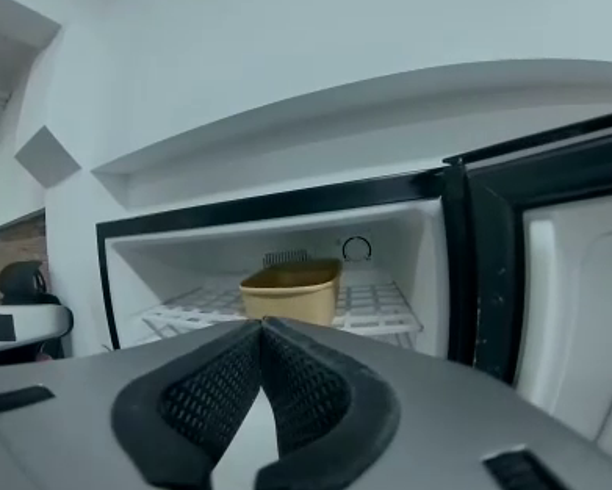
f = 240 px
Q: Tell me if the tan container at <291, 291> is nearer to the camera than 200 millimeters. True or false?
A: false
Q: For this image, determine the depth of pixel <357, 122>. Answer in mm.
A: 574 millimeters
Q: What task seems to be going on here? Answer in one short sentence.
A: The gripper seems to be putting a container into an open freezer or fridge compartment, or taking it out.
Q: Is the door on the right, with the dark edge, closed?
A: No, it's open.
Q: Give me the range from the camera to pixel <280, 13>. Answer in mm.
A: 415 millimeters
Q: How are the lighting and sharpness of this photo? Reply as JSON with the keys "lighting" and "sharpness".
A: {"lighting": "dim and cool-toned", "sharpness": "slightly soft"}
